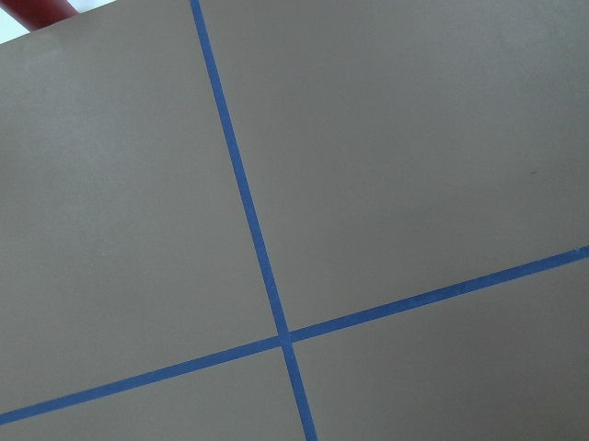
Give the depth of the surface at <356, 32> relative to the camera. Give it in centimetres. I'd say 42.8 cm.
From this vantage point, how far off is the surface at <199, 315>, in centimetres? 40.5 cm from the camera.
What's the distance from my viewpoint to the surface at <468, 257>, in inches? 15.0 in, roughly.
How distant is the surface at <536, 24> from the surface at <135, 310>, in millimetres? 472 mm
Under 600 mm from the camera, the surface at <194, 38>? Yep.
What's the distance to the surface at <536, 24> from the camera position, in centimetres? Its depth is about 40.6 cm.
